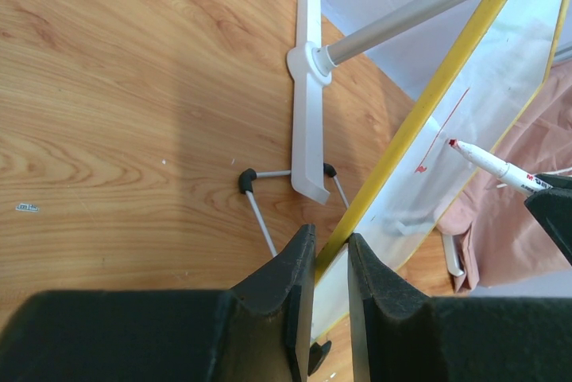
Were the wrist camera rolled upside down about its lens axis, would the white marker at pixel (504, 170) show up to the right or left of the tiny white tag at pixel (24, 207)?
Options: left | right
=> left
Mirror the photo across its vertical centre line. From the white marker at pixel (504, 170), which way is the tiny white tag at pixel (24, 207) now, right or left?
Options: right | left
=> right
